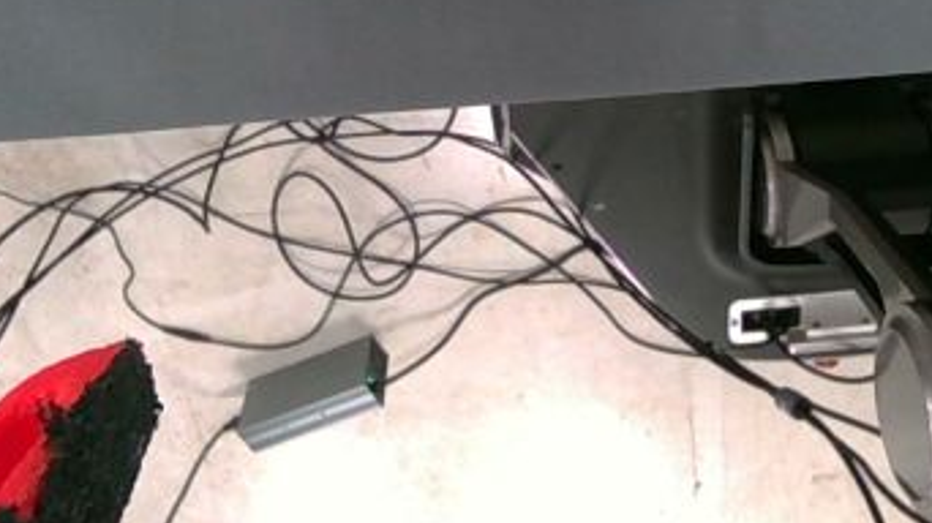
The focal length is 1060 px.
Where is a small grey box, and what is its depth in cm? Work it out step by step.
Position in the image: (328, 388)
Edge pixels: (242, 418), (386, 366)
Size in pixels = sqrt((386 - 242)^2 + (418 - 366)^2) = 153 px
Physical size: about 21.2 cm
Depth = focal length * physical size / size in pixels = 1060 * 21.2 / 153 = 146.9 cm
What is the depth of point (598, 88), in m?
0.275
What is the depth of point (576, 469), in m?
1.637
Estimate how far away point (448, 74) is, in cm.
27.2
